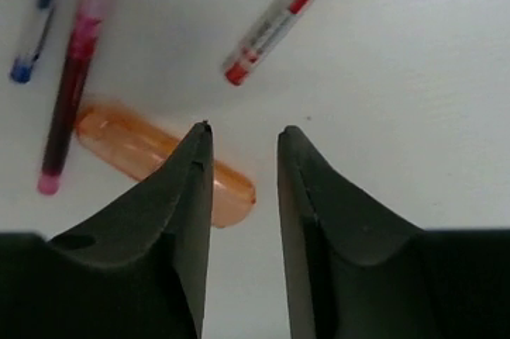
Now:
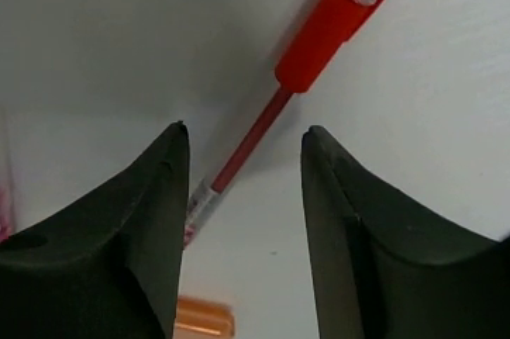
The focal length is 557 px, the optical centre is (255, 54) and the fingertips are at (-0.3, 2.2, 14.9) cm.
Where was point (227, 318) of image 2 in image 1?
[250, 188]
